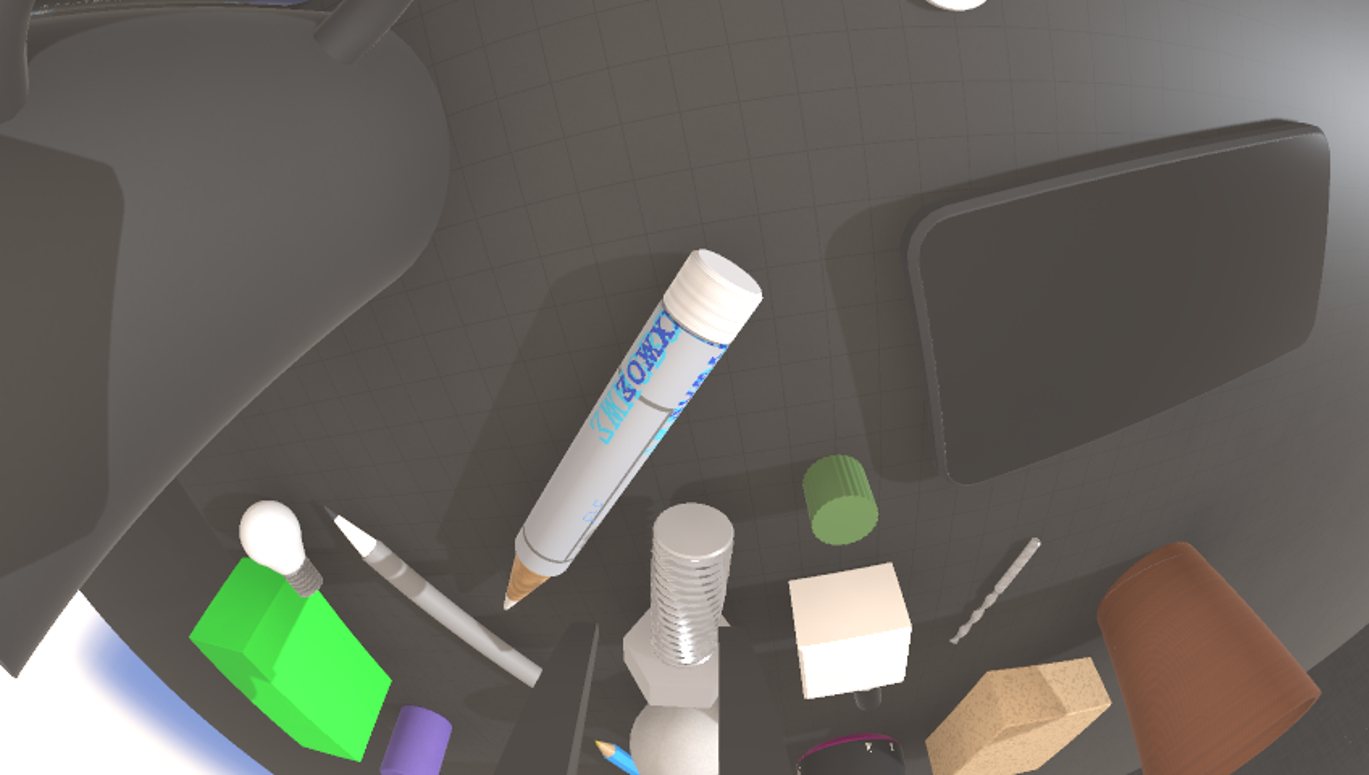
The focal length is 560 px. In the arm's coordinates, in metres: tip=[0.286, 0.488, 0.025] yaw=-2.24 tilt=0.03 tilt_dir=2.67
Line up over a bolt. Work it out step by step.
Bolt: at (683, 609)
Spot straight below the gripper: (665, 529)
Gap right in the picture ≈ 0.005 m
Gap up in the picture ≈ -0.004 m
Picture right, in the arm's axes = (cos(yaw), sin(yaw)) = (cos(-2.24), sin(-2.24)) = (-0.620, -0.784)
Picture up, in the arm's axes = (-sin(yaw), cos(yaw)) = (0.784, -0.620)
Move = gap right · picture right + gap up · picture up = 0.005 · (-0.620, -0.784) + (-0.004) · (0.784, -0.620) = (-0.006, -0.001) m
New position = tip + move = (0.286, 0.488) + (-0.006, -0.001) = (0.280, 0.487) m
Length of the move = √((-0.006)² + (-0.001)²) = 0.006 m
Lined up to begin with (within 0.02 m)? 0.006 < 0.02, so yes
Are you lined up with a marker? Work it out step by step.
Marker: at (633, 414)
Spot straight below the gripper: (665, 529)
Gap right in the picture ≈ -0.005 m
Gap up in the picture ≈ 0.048 m
Picture right, in the arm's axes = (cos(yaw), sin(yaw)) = (cos(-2.24), sin(-2.24)) = (-0.620, -0.784)
Picture up, in the arm's axes = (-sin(yaw), cos(yaw)) = (0.784, -0.620)
Move = gap right · picture right + gap up · picture up = -0.005 · (-0.620, -0.784) + 0.048 · (0.784, -0.620) = (0.041, -0.026) m
New position = tip + move = (0.286, 0.488) + (0.041, -0.026) = (0.327, 0.462) m
Length of the move = √(0.041² + (-0.026)²) = 0.049 m
Lined up (within 0.02 m)? 0.049 ≥ 0.02, so no
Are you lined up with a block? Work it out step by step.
Block: at (849, 630)
Spot straight below the gripper: (665, 529)
Gap right in the picture ≈ 0.050 m
Gap up in the picture ≈ -0.018 m
Picture right, in the arm's axes = (cos(yaw), sin(yaw)) = (cos(-2.24), sin(-2.24)) = (-0.620, -0.784)
Picture up, in the arm's axes = (-sin(yaw), cos(yaw)) = (0.784, -0.620)
Move = gap right · picture right + gap up · picture up = 0.050 · (-0.620, -0.784) + (-0.018) · (0.784, -0.620) = (-0.045, -0.028) m
New position = tip + move = (0.286, 0.488) + (-0.045, -0.028) = (0.241, 0.460) m
Length of the move = √((-0.045)² + (-0.028)²) = 0.053 m
Lined up (within 0.02 m)? 0.053 ≥ 0.02, so no
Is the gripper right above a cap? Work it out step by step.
Cap: at (840, 499)
Spot straight below the gripper: (665, 529)
Gap right in the picture ≈ 0.041 m
Gap up in the picture ≈ 0.025 m
Picture right, in the arm's axes = (cos(yaw), sin(yaw)) = (cos(-2.24), sin(-2.24)) = (-0.620, -0.784)
Picture up, in the arm's axes = (-sin(yaw), cos(yaw)) = (0.784, -0.620)
Move = gap right · picture right + gap up · picture up = 0.041 · (-0.620, -0.784) + 0.025 · (0.784, -0.620) = (-0.006, -0.048) m
New position = tip + move = (0.286, 0.488) + (-0.006, -0.048) = (0.280, 0.440) m
Length of the move = √((-0.006)² + (-0.048)²) = 0.048 m
Lined up (within 0.02 m)? 0.048 ≥ 0.02, so no
